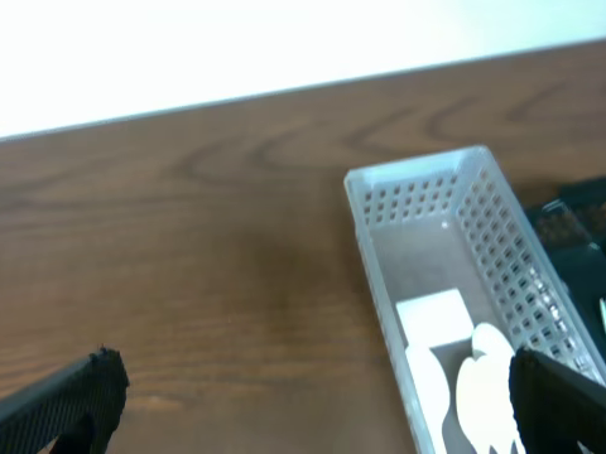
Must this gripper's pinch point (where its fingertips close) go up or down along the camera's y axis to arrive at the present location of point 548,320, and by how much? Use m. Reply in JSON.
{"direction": "down", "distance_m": 0.035}

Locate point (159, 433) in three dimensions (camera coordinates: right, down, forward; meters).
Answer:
(-0.117, 0.168, 0.335)

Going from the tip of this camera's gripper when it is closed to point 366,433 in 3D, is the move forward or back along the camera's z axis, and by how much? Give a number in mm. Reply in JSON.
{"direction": "forward", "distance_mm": 230}

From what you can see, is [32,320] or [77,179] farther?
[77,179]

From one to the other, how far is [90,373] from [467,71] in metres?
0.563

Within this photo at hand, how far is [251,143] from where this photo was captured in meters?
0.486

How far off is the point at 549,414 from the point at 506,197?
0.276 meters

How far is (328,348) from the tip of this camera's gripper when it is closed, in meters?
0.276

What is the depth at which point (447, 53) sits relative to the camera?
20.09 inches

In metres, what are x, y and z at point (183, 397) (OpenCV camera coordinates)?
(-0.101, 0.144, 0.347)

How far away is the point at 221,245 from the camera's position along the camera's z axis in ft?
1.376

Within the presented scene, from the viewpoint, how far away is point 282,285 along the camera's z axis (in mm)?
394

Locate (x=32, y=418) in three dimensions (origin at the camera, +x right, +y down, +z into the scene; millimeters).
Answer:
(-46, 32, 70)

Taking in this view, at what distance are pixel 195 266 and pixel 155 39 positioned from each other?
0.241 metres

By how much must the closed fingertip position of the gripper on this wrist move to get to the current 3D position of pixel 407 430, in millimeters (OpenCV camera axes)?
(82, 129, 229)

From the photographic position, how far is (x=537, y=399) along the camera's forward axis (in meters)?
0.081

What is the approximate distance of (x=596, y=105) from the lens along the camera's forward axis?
19.11 inches

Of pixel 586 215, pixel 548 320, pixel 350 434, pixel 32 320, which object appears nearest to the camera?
pixel 548 320

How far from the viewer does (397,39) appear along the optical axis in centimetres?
47.8

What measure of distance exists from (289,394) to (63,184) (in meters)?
0.348

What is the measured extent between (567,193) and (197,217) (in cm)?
34.6

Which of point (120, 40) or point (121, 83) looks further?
point (121, 83)

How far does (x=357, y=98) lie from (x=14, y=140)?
430 millimetres

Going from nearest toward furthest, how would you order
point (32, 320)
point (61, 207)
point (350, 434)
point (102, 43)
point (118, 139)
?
point (350, 434) < point (32, 320) < point (102, 43) < point (61, 207) < point (118, 139)

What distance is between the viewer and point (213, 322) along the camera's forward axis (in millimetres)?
379

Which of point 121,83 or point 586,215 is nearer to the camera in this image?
point 586,215

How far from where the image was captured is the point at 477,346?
347 mm
